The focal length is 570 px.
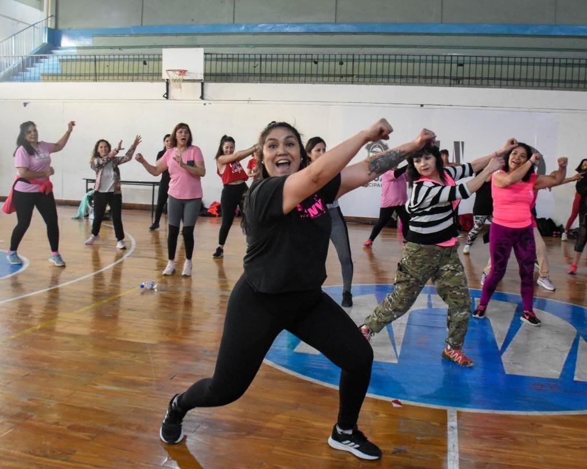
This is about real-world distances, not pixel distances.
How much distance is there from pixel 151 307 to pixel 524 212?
3705 mm

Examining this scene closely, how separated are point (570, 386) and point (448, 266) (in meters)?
1.14

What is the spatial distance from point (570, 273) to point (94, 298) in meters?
6.53

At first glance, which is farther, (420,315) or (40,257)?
(40,257)

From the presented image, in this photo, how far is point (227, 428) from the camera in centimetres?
314

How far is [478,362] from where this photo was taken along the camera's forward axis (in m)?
4.30

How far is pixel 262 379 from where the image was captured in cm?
389

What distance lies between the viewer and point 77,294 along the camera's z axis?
6.07 metres

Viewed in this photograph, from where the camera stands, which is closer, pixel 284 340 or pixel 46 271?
pixel 284 340

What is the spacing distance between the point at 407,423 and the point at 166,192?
953 cm

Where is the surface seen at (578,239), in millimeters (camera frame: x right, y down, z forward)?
(4118, 79, 8195)

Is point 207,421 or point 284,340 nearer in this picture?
point 207,421

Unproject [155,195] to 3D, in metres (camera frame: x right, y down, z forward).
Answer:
(-4.03, -1.14, 16.50)

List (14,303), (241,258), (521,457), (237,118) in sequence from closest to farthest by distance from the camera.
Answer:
(521,457), (14,303), (241,258), (237,118)

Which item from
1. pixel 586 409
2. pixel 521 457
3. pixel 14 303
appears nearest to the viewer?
pixel 521 457

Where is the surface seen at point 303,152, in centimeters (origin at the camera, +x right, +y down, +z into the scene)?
(5, -40, 276)

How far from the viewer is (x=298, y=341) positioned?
4730 millimetres

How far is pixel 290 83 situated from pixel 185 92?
119 inches

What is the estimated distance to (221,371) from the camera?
2578mm

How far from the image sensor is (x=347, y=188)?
264 centimetres

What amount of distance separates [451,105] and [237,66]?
6.25m

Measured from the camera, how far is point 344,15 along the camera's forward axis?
17.9 m

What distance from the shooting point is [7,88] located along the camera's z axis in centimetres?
1716
